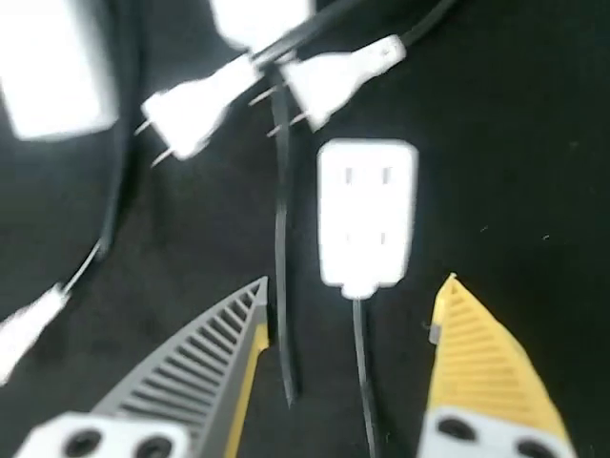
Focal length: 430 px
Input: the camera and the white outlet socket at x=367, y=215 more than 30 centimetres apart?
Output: No.
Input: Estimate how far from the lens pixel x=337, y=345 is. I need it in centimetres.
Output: 17 centimetres.
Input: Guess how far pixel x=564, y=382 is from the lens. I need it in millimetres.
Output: 170 millimetres.
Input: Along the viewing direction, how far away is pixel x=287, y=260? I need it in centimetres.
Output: 17 centimetres.
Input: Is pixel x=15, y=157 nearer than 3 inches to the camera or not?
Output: No.
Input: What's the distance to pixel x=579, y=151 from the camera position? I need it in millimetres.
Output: 155 millimetres.
